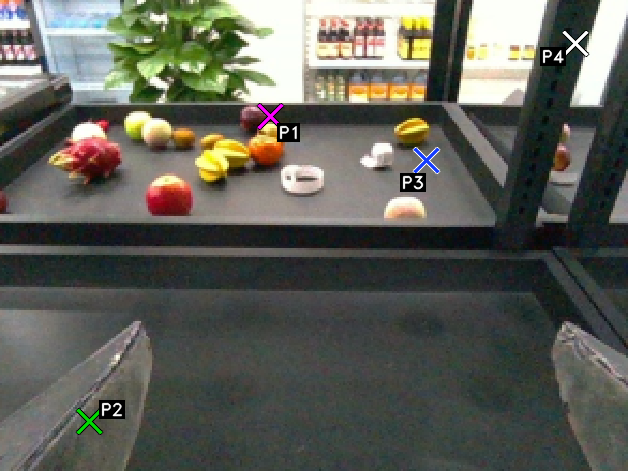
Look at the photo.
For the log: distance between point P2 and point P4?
~30.3 in
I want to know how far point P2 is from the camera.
~2.9 in
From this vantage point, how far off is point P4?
~26.4 in
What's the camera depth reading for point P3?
~49.6 in
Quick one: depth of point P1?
~58.8 in
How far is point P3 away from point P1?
~20.1 in
